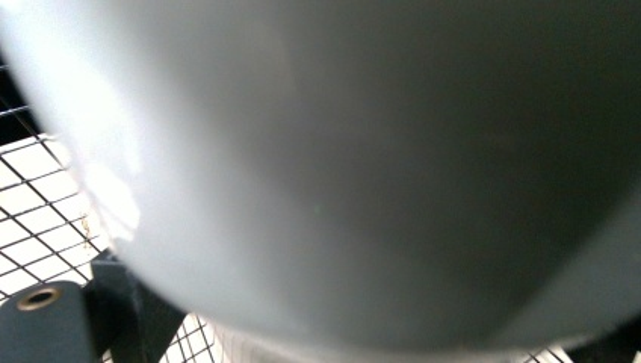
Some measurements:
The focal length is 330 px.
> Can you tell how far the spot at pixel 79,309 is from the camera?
56 mm.
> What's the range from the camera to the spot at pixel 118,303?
62 mm.
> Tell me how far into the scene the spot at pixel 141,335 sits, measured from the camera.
64 mm.
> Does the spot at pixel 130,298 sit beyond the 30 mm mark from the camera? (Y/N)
Y.
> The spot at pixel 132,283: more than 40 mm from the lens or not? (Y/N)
Y.
